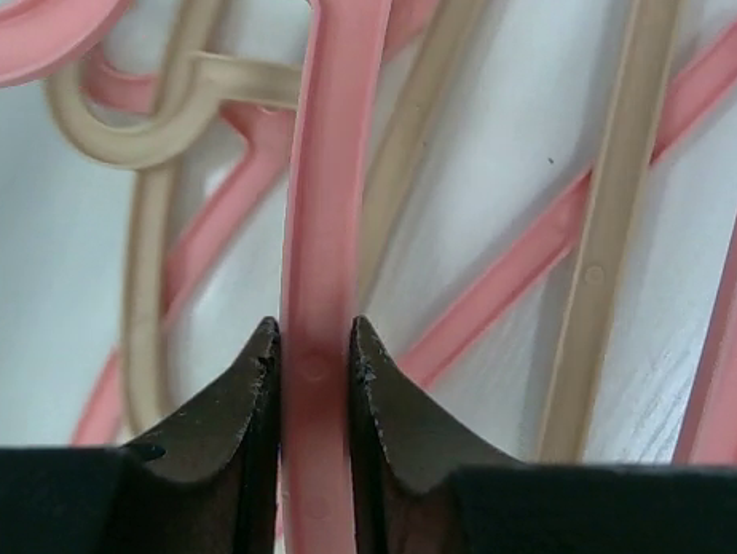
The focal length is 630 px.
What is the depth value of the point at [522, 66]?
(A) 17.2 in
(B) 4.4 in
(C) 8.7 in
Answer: C
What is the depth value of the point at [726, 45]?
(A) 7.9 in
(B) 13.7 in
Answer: A
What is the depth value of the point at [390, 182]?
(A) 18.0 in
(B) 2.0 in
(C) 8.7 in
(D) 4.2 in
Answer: C
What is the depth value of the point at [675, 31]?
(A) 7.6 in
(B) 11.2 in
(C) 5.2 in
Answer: A
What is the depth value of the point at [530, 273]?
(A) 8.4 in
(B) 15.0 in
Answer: A
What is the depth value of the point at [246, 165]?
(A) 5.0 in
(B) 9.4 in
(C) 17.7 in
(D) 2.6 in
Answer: B
